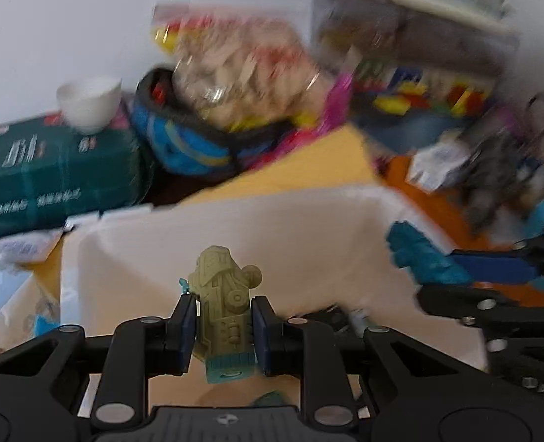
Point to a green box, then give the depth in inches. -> column 50, row 171, 16 in
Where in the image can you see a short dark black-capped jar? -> short dark black-capped jar not visible
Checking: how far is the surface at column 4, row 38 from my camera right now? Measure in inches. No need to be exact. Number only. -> 16
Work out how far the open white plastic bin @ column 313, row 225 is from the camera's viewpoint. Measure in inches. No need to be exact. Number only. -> 12
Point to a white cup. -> column 90, row 106
